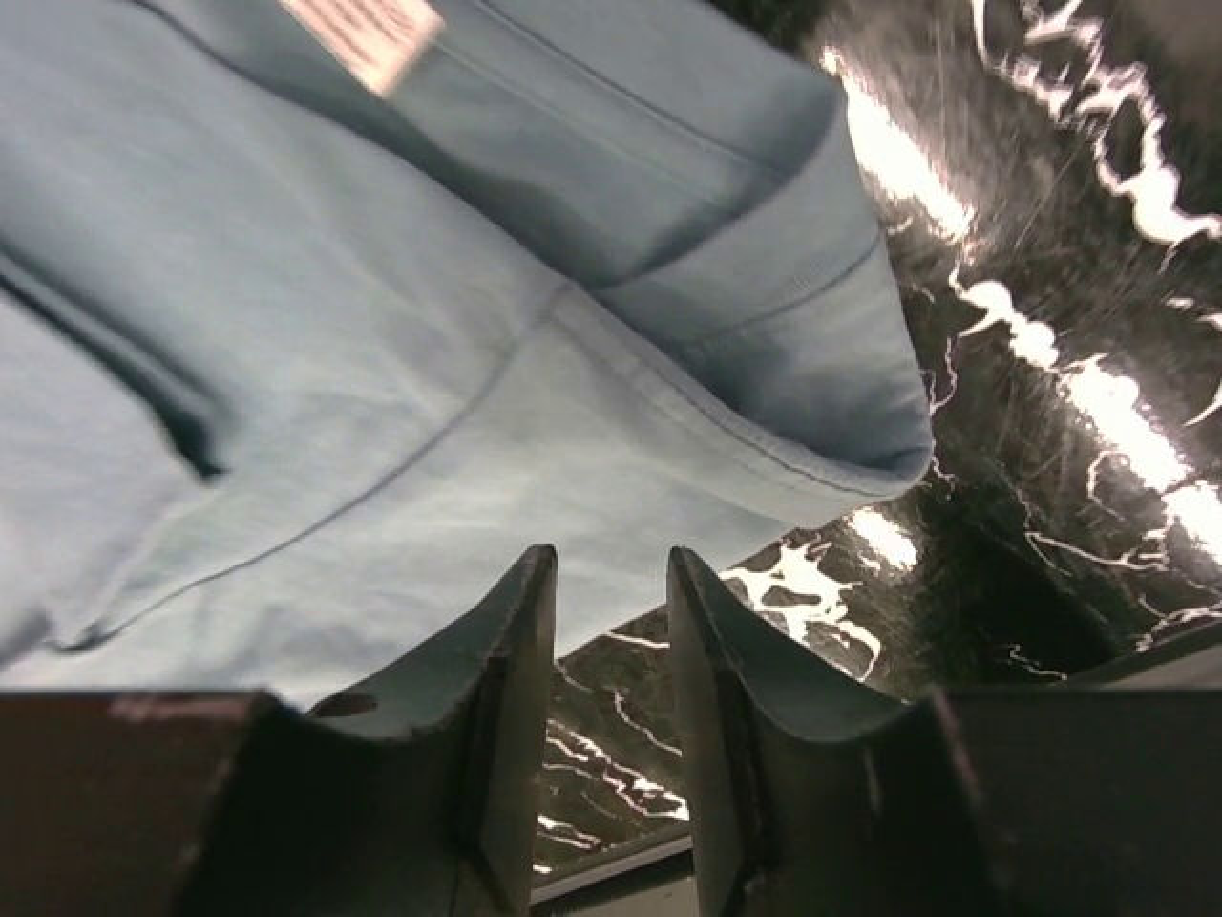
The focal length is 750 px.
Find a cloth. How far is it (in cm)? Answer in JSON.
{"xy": [558, 295], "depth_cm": 16.3}
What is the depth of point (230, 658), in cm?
26.5
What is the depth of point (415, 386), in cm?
18.4
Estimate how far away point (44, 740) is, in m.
0.03
